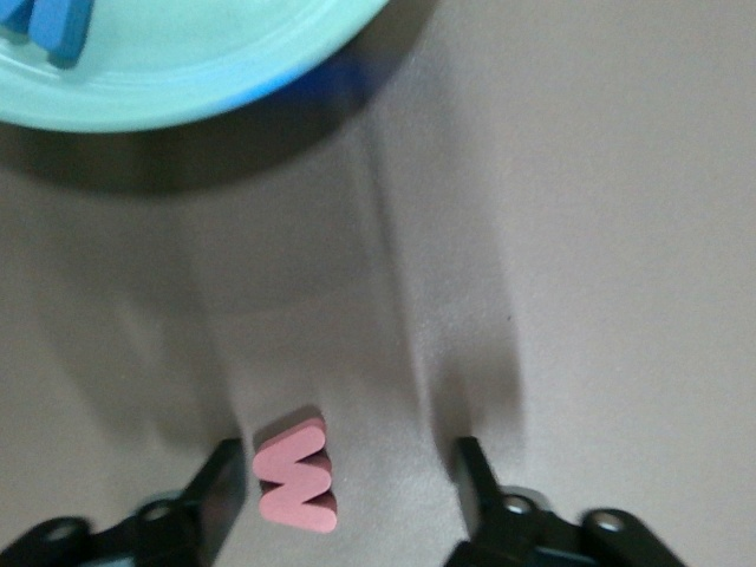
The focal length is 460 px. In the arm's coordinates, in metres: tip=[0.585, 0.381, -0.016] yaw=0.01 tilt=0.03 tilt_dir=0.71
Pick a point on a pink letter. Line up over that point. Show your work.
Pink letter: at (297, 478)
Going straight down, the gripper lands at: (350, 451)
Offset right in the picture ≈ -0.016 m
Offset up in the picture ≈ -0.001 m
Picture right, in the arm's axes = (cos(yaw), sin(yaw)) = (cos(0.01), sin(0.01)) = (1.000, 0.010)
Picture up, in the arm's axes = (-sin(yaw), cos(yaw)) = (-0.010, 1.000)
Move = offset right × picture right + offset up × picture up = -0.016 × (1.000, 0.010) + (-0.001) × (-0.010, 1.000) = (-0.016, -0.001) m
New position = tip + move = (0.585, 0.381) + (-0.016, -0.001) = (0.569, 0.380) m
Distance to move = √((-0.016)² + (-0.001)²) = 0.016 m
Lined up before the move (within 0.02 m)? 0.016 < 0.02, so yes
